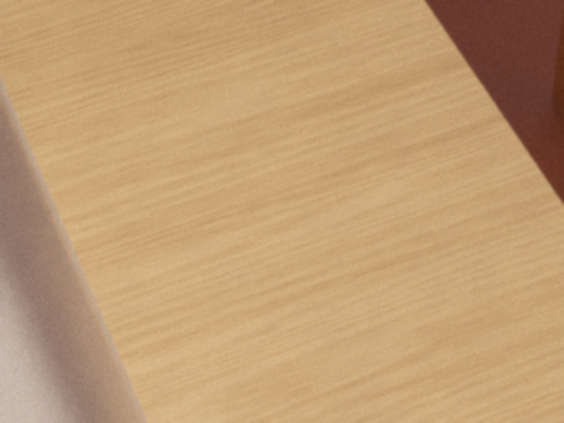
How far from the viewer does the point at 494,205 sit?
117.3cm

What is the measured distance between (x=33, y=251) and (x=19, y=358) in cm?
4.0

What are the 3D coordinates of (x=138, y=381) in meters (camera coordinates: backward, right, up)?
(-1.100, -0.077, -0.091)

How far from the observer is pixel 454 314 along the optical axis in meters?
1.12

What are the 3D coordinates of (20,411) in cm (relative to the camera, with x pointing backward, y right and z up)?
(-66.6, -8.5, -6.5)

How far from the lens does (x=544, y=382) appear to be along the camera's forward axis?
43.12 inches

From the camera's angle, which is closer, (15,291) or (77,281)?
(15,291)

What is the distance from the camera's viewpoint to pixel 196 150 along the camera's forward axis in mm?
1204

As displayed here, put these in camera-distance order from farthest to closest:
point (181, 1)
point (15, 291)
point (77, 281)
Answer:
point (181, 1)
point (77, 281)
point (15, 291)

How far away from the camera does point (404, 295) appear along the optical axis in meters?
1.13

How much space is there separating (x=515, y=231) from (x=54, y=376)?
0.54 meters

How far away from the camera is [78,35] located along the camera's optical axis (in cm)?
126.5

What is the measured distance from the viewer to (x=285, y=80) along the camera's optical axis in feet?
4.06

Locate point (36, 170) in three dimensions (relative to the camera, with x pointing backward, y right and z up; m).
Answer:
(-0.633, -0.076, 0.013)

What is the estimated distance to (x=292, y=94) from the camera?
1.23 metres

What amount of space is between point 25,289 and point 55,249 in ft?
0.06

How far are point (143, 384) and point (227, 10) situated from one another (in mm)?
285

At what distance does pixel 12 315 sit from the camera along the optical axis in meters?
0.63

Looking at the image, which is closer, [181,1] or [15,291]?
[15,291]

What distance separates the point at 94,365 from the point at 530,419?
0.44 m

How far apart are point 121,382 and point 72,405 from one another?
0.124ft

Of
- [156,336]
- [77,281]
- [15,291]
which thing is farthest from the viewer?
[156,336]
